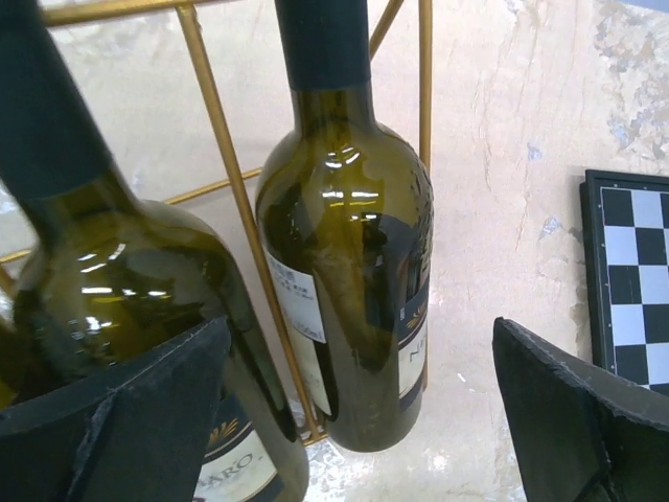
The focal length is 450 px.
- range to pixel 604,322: 0.37 metres
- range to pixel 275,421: 0.22 metres
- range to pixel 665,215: 0.39 metres
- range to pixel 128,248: 0.15 metres
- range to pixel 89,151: 0.13 metres
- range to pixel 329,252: 0.17 metres
